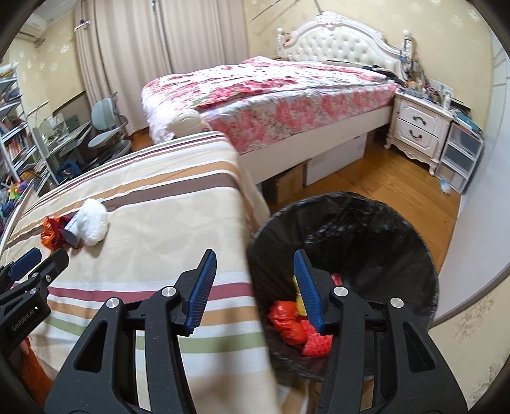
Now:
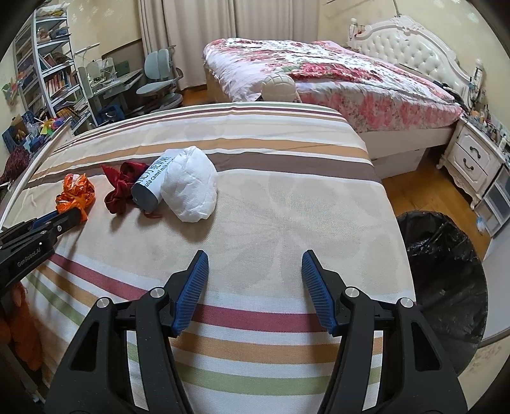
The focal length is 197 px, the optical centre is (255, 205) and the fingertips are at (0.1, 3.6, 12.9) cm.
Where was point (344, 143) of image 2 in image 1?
[207, 162]
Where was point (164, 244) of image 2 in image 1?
[83, 261]
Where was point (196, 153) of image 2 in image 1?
[89, 202]
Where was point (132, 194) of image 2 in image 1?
[64, 236]
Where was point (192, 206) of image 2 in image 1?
[88, 235]
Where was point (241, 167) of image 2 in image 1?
[126, 204]
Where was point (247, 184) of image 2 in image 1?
[125, 214]
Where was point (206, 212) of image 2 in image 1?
[96, 237]
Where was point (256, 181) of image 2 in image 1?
[131, 211]
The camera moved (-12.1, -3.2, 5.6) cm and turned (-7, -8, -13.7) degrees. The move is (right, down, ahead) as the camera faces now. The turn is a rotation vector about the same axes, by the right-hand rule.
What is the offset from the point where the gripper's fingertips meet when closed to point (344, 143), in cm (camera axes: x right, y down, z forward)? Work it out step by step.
In image 1: (207, 162)
Lens distortion: too large to triangulate
Depth: about 21.8 cm
Right of the camera: about 10.9 cm
Down from the camera: about -7.7 cm
Offset = (right, down, depth) - fingertips = (10.9, -7.7, 21.8) - (0.1, 3.6, 12.9) = (10.8, -11.3, 8.9) cm
If I closed now, would that point be between the fingertips? no
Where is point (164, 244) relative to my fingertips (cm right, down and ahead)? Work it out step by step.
In image 1: (83, 261)
Lens distortion: large, but it has little effect on this depth
With the camera's turn undone = (83, 261) rotated by (7, 8, 13.7) degrees = (124, 198)
Shift in y = 198 - 244 = -46 px
Pixels from centre = 198 - 205 = -7 px
Depth = (focal length * move down - pixels from centre * move ahead) / shift = (197 * (-3.2) - (-7) * 5.6) / (-46) = (-630.4 - (-39.2)) / (-46) = -591.2 / (-46) = 12.9 cm
Right of the camera: about -6.6 cm
Down from the camera: about 2.8 cm
Offset = (right, down, depth) - fingertips = (-6.6, 2.8, 12.9) - (0.1, 3.6, 12.9) = (-6.7, -0.8, 0.0) cm
If I closed now, would that point be between the fingertips? no
